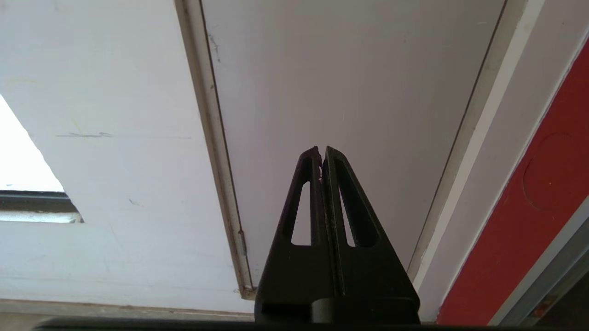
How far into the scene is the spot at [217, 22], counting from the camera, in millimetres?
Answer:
That's 546 mm.
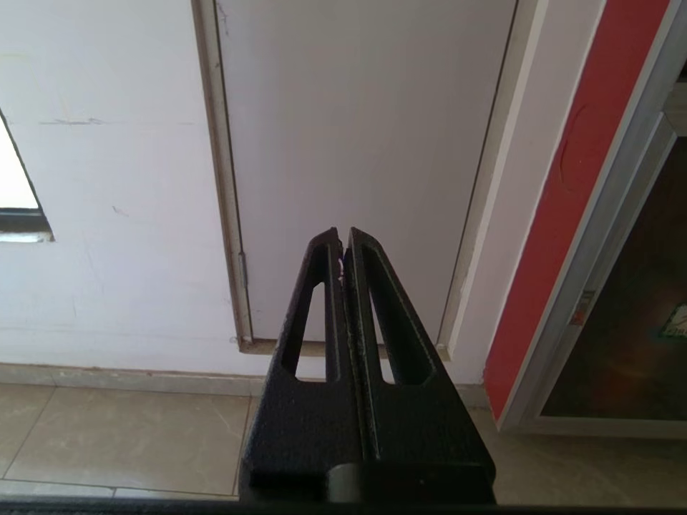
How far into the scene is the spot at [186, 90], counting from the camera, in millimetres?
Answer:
That's 871 mm.
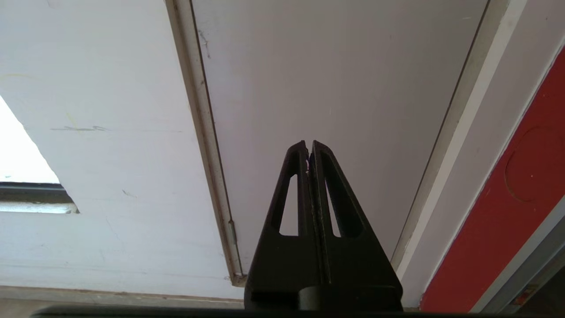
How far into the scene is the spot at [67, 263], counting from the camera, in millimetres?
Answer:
That's 1070 mm.
